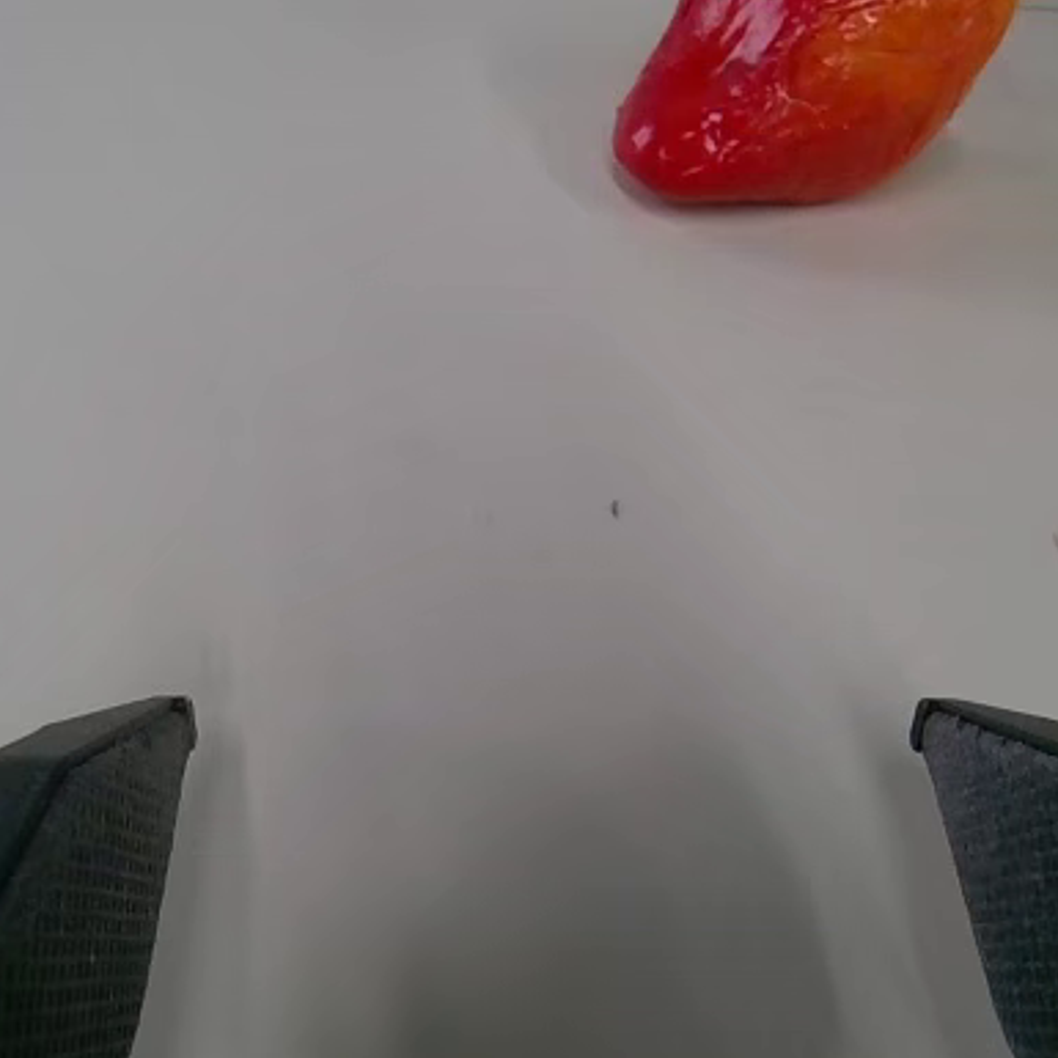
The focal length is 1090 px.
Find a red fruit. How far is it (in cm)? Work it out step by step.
Pixel: (812, 92)
Opposite edges: (622, 101), (963, 101)
Size in the image = 963 - 622 = 341 px
Actual size: about 5.9 cm
Distance from the camera = focal length * actual size / size in the image = 1090 * 5.9 / 341 = 18.9 cm
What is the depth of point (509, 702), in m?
0.119
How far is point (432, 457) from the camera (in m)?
0.144
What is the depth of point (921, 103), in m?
0.185
